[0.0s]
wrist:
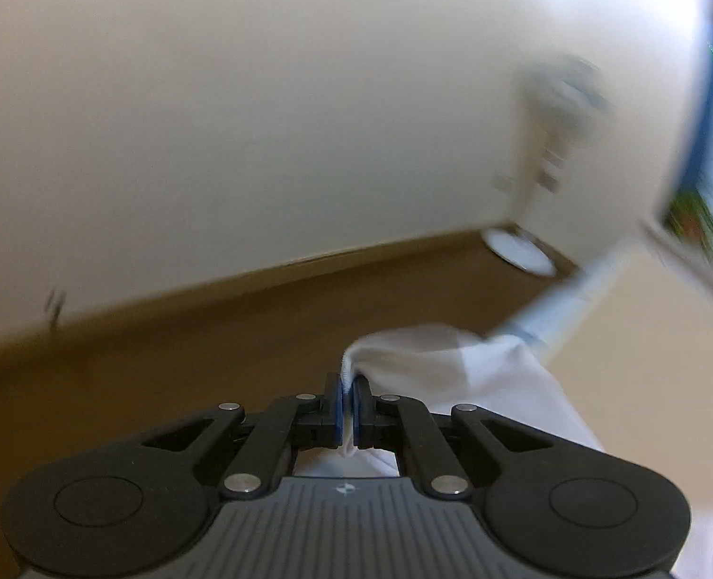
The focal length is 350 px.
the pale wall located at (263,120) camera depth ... 89.5cm.
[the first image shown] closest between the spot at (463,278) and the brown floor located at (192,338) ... The brown floor located at (192,338).
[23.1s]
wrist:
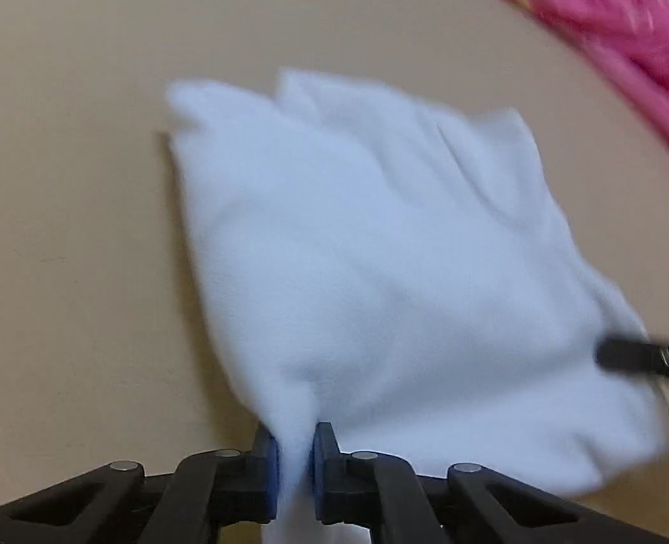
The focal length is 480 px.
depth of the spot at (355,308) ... 16.9cm.
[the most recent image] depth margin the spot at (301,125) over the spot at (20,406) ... 10.1cm.
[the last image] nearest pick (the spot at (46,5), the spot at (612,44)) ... The spot at (46,5).
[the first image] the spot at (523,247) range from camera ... 179.8cm.
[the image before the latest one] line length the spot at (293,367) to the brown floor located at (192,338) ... 33.6cm.
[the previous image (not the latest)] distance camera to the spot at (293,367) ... 102.1cm.
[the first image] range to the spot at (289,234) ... 117.3cm.
